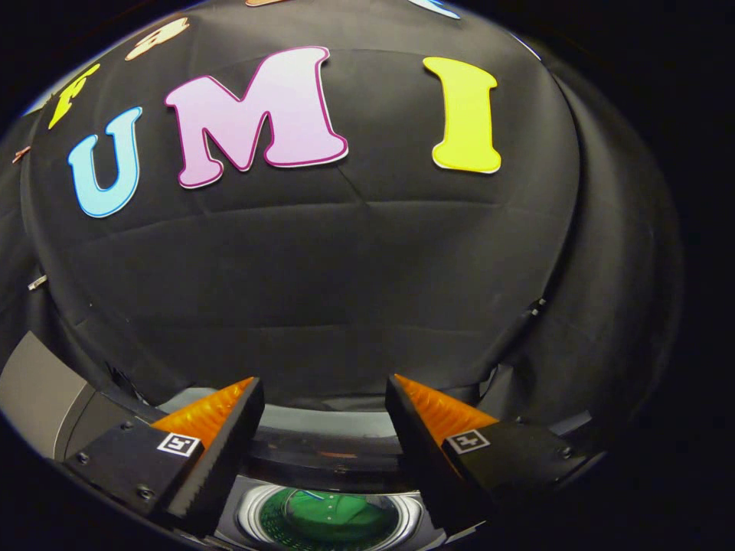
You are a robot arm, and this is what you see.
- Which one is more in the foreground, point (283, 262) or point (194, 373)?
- Point (283, 262) is closer to the camera.
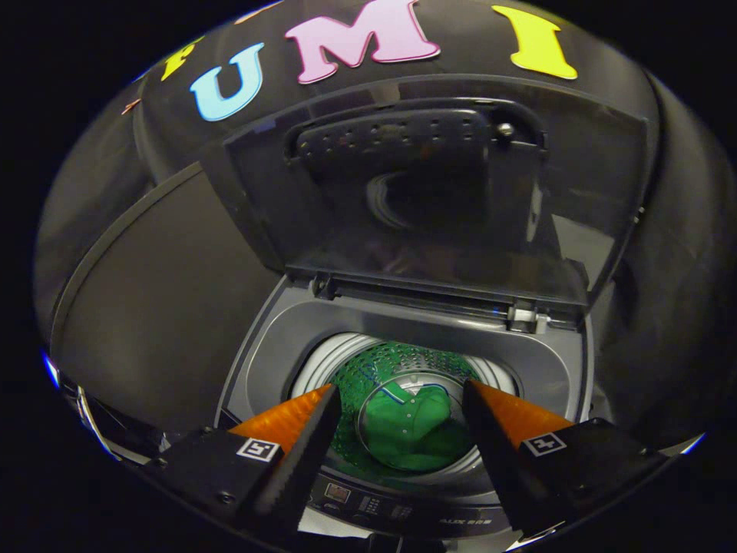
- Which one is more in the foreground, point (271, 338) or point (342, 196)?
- Point (342, 196) is closer to the camera.
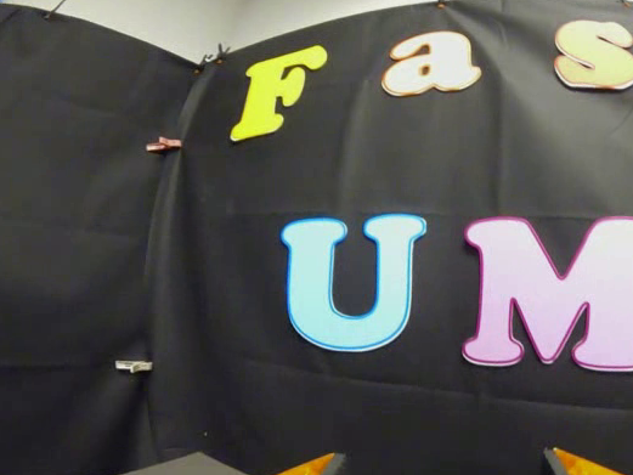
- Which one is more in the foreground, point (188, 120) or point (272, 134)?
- Point (272, 134) is closer to the camera.
